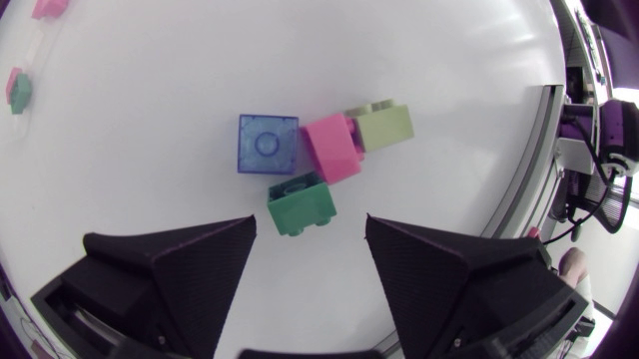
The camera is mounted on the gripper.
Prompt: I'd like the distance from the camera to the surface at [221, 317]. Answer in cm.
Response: approx. 7 cm

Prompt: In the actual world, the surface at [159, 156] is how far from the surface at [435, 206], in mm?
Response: approx. 207 mm

